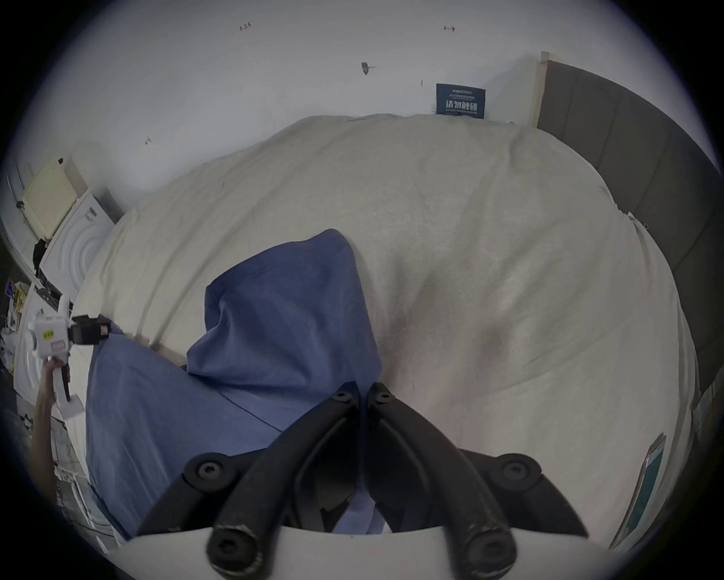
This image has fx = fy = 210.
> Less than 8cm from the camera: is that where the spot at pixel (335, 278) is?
no
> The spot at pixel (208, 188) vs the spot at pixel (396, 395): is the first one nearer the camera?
no
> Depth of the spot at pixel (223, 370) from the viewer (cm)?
15.5cm
